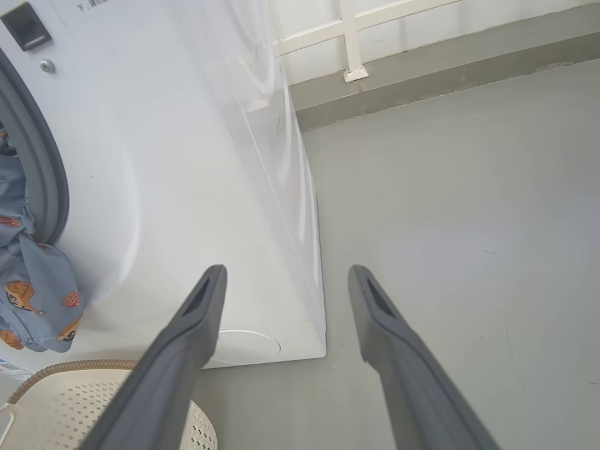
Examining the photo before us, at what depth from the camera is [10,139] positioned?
0.208m

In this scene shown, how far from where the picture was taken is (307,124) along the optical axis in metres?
0.884

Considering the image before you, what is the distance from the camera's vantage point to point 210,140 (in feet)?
0.633

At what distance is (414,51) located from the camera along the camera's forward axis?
922 mm

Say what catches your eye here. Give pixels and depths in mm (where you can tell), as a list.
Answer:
- grey rubber ring (38,156)
- white washing machine (160,187): 217 mm
- round filter cap (247,346): 385 mm

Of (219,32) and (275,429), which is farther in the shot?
(275,429)

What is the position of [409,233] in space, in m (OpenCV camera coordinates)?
(0.195, 0.015, 0.557)

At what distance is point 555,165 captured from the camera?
57.2 cm

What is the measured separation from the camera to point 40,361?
0.430 m

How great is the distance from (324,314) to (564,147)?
56.4 cm

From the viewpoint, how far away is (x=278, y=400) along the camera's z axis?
408 mm

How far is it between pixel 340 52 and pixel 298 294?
84.1 cm

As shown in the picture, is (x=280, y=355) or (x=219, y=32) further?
(x=280, y=355)

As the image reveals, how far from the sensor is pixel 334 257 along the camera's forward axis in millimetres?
563

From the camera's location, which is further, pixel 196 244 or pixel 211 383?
pixel 211 383

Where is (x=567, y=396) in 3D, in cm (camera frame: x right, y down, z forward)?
(29.2, 18.8, 33.9)

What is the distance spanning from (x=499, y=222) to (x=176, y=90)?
1.765 feet

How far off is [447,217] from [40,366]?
0.721 m
